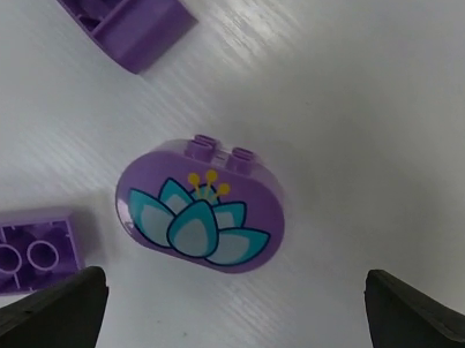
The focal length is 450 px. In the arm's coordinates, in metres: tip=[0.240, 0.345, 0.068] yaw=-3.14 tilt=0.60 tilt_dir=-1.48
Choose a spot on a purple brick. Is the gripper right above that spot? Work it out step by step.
Purple brick: at (4, 252)
Spot straight below the gripper: (239, 256)
Gap right in the picture ≈ -0.099 m
Gap up in the picture ≈ -0.005 m
Picture right, in the arm's axes = (cos(yaw), sin(yaw)) = (cos(-3.14), sin(-3.14)) = (-1.000, -0.002)
Picture up, in the arm's axes = (-sin(yaw), cos(yaw)) = (0.002, -1.000)
Move = gap right · picture right + gap up · picture up = -0.099 · (-1.000, -0.002) + (-0.005) · (0.002, -1.000) = (0.099, 0.005) m
Goal = tip + move = (0.240, 0.345) + (0.099, 0.005) = (0.339, 0.350) m
Length of the move = √(0.099² + 0.005²) = 0.099 m
Lined up (within 0.02 m)? 0.099 ≥ 0.02, so no
